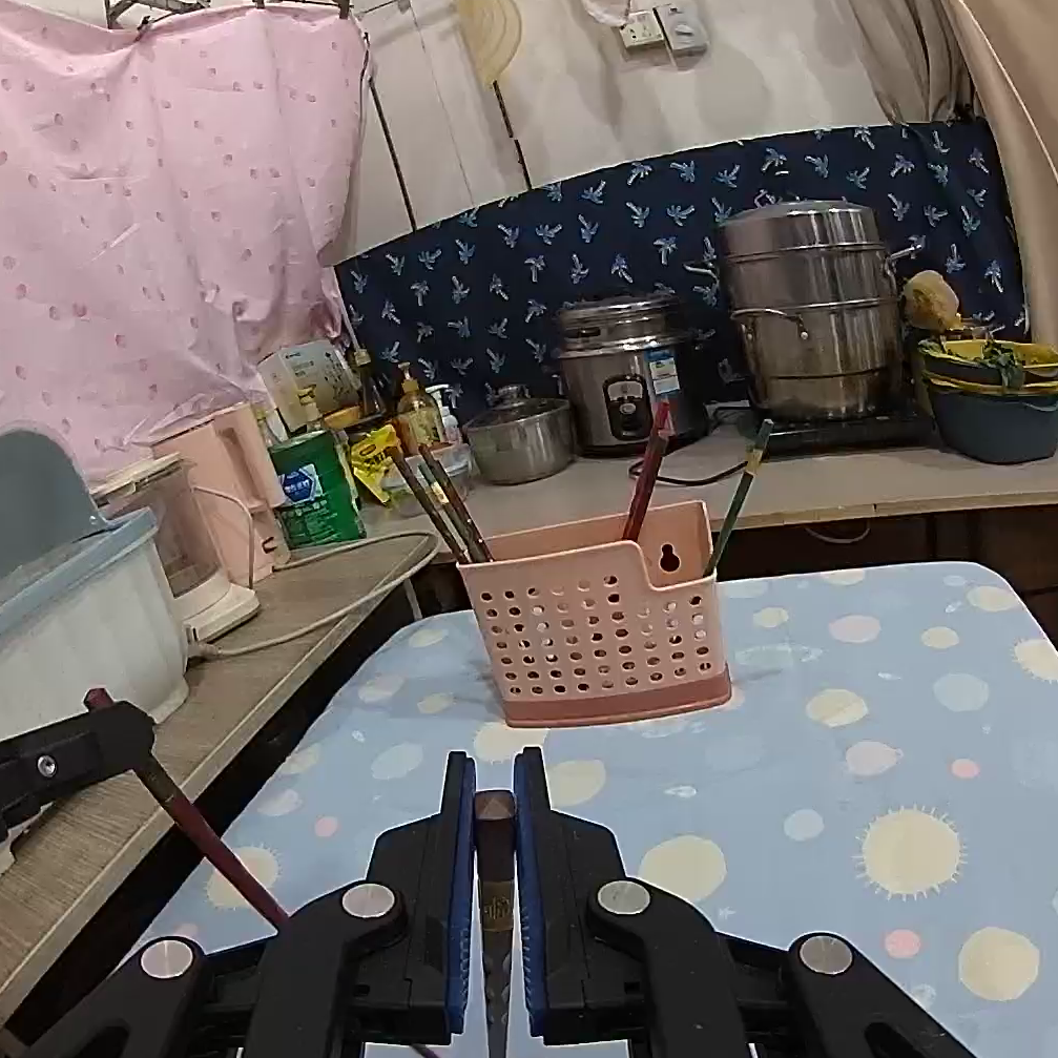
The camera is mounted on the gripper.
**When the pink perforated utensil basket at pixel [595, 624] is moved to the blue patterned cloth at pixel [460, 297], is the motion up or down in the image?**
up

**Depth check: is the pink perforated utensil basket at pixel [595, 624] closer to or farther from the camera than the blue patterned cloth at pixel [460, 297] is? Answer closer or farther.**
closer

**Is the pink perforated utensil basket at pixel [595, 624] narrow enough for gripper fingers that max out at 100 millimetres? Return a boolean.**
false

